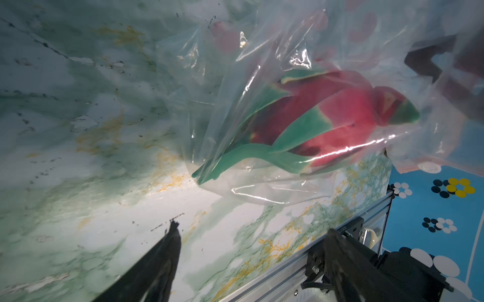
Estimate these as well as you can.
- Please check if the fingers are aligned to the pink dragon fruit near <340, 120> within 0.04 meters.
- nope
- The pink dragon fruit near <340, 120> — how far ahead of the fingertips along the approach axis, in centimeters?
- around 5.4 centimeters
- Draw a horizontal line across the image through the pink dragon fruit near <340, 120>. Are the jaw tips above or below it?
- below
